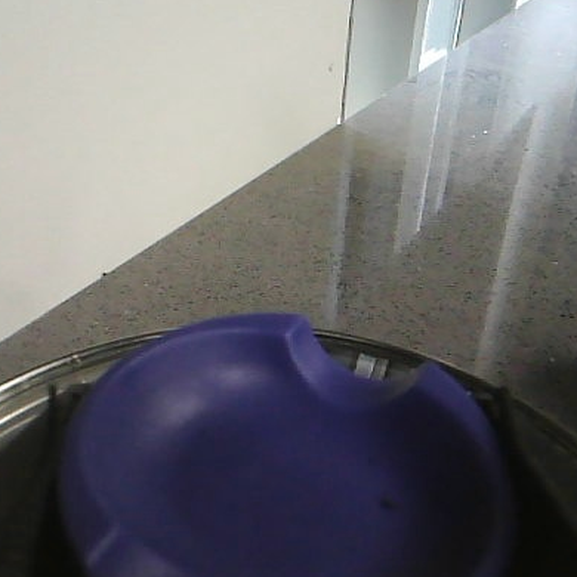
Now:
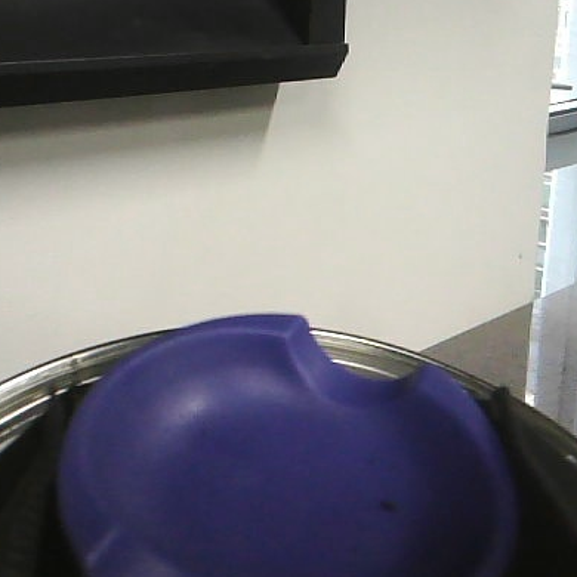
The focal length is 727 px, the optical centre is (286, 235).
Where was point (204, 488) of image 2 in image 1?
moved
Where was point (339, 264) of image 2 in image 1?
[129, 78]
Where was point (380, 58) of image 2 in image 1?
out of view
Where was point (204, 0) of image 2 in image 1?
out of view
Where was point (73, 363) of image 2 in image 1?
moved
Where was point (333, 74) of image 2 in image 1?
out of view
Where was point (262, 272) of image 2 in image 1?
[15, 92]
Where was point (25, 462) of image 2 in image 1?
on the gripper
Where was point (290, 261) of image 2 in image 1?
[57, 73]
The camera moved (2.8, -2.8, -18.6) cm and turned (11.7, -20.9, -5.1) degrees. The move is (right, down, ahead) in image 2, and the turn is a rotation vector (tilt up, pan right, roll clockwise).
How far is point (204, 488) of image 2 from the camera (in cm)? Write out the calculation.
Match in image 1: it moved, so can't triangulate
Depth by eye ≈ 8.8 cm
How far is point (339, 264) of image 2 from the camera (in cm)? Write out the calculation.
Match in image 1: (129, 78)
Lens distortion: small
Corrected for the turn = (129, 78) rotated by (-11.7, 20.9, 5.1) degrees = (406, 230)
Disparity in x = 406 − 339 = 67 px
Pixels from centre = 406 − 286 = 120 px
Depth = (focal length × move right − pixels from centre × move ahead) / disparity = (727 × 2.8 − 120 × (-18.6)) / 67 = (2035.6 − (-2232)) / 67 = 4267.6 / 67 = 63.7 cm
